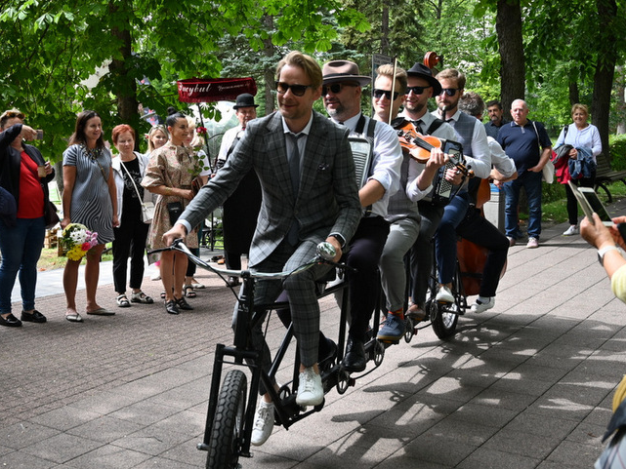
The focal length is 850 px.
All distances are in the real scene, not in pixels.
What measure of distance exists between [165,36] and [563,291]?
674cm

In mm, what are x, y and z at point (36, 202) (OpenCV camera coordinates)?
(-2688, -314, 8336)

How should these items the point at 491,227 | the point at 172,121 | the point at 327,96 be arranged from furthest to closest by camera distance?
1. the point at 172,121
2. the point at 491,227
3. the point at 327,96

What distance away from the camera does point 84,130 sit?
8.75 metres

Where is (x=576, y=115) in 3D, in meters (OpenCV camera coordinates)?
(4.60, -2.08, 14.73)

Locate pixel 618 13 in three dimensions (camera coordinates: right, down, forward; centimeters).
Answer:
(656, -476, 1811)

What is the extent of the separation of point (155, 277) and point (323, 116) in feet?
21.9

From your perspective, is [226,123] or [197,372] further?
[226,123]

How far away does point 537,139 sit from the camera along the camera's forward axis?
42.7 ft

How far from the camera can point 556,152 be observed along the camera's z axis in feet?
48.7

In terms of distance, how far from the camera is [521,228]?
46.8ft

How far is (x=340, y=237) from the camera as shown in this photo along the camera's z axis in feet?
14.2

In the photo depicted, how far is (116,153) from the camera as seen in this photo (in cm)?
1114

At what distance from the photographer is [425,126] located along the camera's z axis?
6.79 metres

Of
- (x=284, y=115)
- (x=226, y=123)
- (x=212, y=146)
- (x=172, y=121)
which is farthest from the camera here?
(x=226, y=123)

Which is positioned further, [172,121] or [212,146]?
[212,146]

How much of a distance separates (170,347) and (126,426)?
2.17 metres

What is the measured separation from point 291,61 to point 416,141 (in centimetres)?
200

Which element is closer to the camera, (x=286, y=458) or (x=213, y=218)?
(x=286, y=458)

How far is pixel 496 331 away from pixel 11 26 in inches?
317

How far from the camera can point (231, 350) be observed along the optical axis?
156 inches

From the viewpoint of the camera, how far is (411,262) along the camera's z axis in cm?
664

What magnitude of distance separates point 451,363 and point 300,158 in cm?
273
